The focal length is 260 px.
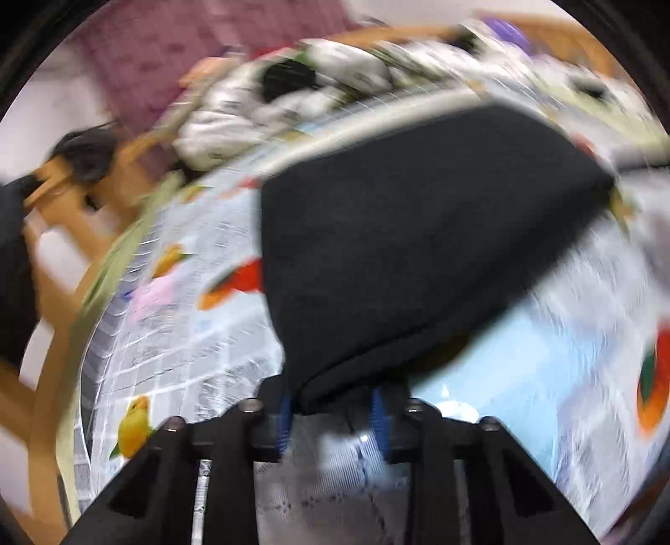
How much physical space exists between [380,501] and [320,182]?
220 millimetres

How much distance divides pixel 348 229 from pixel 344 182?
0.06 metres

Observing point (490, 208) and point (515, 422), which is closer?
point (515, 422)

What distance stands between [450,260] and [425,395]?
65 mm

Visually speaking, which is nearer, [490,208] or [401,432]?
[401,432]

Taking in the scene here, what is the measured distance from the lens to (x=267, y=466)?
11.0 centimetres

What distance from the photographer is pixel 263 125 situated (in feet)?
1.79

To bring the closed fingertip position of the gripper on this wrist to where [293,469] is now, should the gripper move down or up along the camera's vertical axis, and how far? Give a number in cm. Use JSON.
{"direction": "down", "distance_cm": 5.3}

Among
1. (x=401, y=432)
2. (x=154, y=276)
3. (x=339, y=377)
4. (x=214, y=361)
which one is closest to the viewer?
(x=401, y=432)

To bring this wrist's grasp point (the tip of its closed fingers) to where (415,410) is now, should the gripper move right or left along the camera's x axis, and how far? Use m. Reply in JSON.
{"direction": "right", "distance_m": 0.028}

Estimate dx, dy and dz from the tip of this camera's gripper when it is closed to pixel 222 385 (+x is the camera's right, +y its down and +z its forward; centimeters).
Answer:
(-7.4, 3.0, 2.7)

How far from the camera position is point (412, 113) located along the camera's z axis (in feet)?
0.78

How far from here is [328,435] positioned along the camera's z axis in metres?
0.11

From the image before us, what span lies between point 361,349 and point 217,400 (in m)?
0.11

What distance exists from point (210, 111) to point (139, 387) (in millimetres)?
652

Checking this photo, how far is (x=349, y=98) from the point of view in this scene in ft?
1.75

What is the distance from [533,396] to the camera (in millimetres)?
87

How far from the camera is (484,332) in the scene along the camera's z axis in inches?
4.66

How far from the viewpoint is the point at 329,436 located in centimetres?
11.3

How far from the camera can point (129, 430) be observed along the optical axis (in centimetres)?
15.4

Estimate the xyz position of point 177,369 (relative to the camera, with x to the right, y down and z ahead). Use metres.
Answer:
(-0.130, 0.066, 0.185)

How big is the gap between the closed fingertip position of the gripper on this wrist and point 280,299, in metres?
0.04

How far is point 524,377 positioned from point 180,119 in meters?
0.85

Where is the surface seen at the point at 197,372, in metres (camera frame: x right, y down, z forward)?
(-0.104, 0.063, 0.174)

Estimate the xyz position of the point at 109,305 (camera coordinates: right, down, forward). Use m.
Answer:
(-0.340, 0.021, 0.289)

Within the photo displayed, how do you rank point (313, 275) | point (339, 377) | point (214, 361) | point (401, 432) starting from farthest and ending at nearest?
1. point (214, 361)
2. point (313, 275)
3. point (339, 377)
4. point (401, 432)
